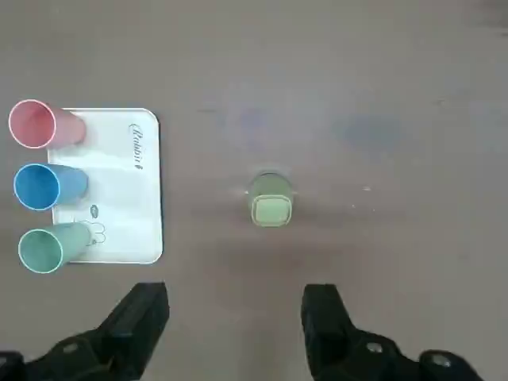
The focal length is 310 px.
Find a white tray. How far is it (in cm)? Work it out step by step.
Pixel: (117, 155)
Edge pixels: (102, 109), (107, 262)
Apparent size = √((107 − 102)² + (262 − 109)²) = 153 px
Physical size ≈ 30.5 cm
Distance from the camera = focal length × physical size ÷ apparent size = 310 × 30.5 ÷ 153 = 61.8 cm
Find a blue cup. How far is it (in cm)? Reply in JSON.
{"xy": [43, 186], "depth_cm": 55.6}
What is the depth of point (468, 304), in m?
0.615
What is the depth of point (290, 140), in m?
0.583
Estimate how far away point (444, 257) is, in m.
0.604
